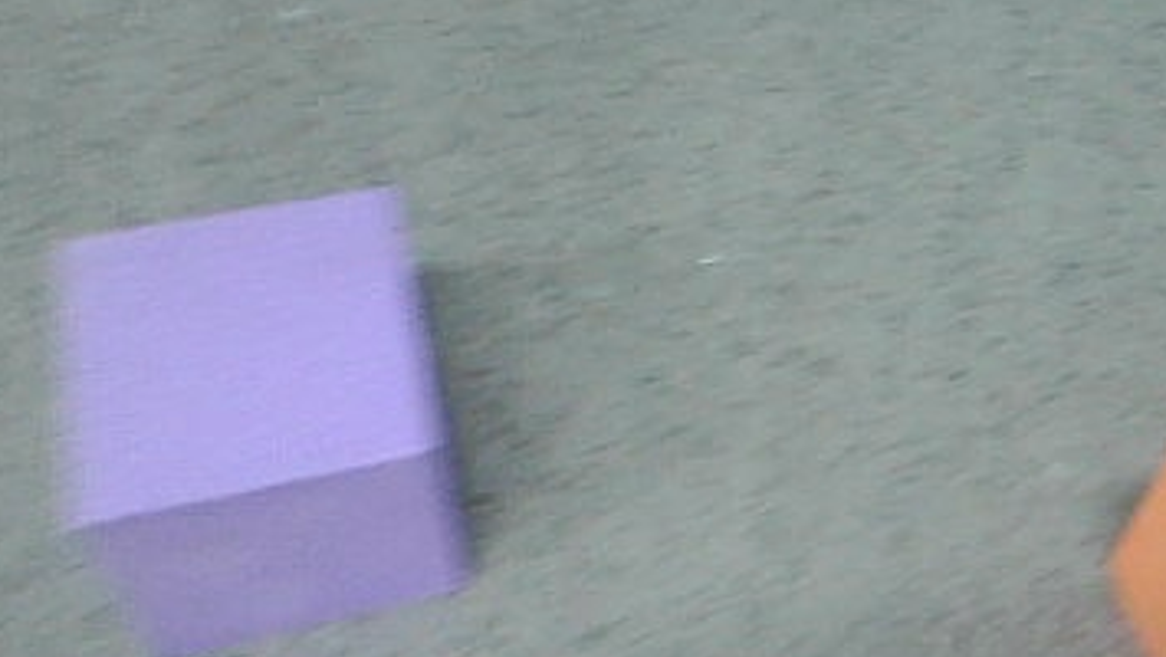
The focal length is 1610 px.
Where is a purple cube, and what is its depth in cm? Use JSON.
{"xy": [261, 461], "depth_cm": 28.0}
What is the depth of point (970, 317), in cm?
38.2
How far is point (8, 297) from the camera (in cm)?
36.3
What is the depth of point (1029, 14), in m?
0.436
